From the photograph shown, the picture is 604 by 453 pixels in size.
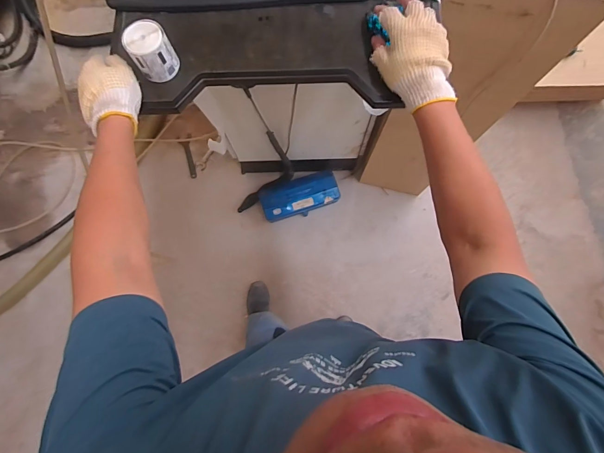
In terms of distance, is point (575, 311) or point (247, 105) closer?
point (247, 105)

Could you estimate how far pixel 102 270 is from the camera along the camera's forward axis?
1.194 feet

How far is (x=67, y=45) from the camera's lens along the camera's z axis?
69.82 inches

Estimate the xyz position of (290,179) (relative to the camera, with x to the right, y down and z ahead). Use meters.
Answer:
(-0.055, -0.230, 1.627)

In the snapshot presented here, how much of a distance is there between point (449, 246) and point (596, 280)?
1.45 metres

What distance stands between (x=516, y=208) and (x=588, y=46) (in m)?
0.79

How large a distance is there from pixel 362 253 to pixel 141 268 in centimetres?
133.9

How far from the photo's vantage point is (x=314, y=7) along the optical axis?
566 millimetres

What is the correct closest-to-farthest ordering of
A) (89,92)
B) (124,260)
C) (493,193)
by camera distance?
(124,260) < (493,193) < (89,92)

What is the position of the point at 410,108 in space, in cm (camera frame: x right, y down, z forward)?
(15.9, -17.3, 49.4)

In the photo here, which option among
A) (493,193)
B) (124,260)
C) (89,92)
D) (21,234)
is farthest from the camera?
(21,234)

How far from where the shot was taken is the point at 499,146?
1702 millimetres

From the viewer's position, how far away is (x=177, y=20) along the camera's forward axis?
0.57m

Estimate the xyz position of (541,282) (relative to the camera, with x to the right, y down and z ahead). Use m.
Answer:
(1.082, 0.252, 1.519)

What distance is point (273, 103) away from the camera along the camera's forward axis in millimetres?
1100

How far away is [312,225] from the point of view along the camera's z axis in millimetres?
1655

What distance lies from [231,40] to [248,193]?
1.12m

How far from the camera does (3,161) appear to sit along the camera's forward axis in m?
1.69

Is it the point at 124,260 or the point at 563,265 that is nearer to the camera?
the point at 124,260

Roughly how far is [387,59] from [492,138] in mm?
1511

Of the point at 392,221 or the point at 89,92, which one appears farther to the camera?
the point at 392,221

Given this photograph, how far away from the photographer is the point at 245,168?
1.67 metres

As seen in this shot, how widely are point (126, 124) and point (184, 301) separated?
1.17 meters
